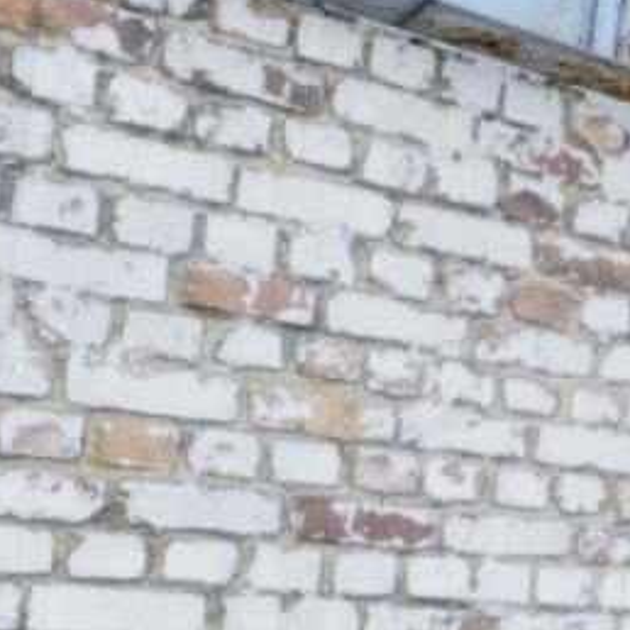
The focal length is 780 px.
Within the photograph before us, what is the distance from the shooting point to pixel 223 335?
3596mm

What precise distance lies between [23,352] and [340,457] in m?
1.58

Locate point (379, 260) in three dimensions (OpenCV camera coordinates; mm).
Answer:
(292, -237, 4000)

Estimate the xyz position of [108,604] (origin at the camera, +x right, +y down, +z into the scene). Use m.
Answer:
(-0.91, 1.28, 3.21)

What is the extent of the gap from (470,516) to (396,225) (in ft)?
5.01

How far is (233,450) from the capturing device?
140 inches

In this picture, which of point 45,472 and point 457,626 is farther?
point 457,626

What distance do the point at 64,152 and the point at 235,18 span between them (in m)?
1.02

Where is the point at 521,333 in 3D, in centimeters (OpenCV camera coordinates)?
(105, 13, 433)

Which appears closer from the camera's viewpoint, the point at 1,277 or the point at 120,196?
the point at 1,277

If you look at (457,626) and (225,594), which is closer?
(225,594)

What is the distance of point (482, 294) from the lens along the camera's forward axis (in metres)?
4.25

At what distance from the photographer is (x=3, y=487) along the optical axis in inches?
121

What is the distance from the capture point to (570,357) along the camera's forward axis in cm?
447

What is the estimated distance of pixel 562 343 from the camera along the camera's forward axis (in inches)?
175

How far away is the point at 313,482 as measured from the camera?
372 centimetres

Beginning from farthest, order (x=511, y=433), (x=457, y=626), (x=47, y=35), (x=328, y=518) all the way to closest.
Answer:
(x=511, y=433) > (x=457, y=626) > (x=328, y=518) > (x=47, y=35)

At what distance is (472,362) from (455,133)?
3.76 ft

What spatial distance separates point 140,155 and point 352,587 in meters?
2.26

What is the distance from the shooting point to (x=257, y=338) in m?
3.67

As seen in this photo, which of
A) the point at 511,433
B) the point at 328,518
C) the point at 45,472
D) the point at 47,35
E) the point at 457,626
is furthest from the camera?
the point at 511,433

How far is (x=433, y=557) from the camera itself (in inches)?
156

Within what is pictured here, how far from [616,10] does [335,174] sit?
63.6 inches
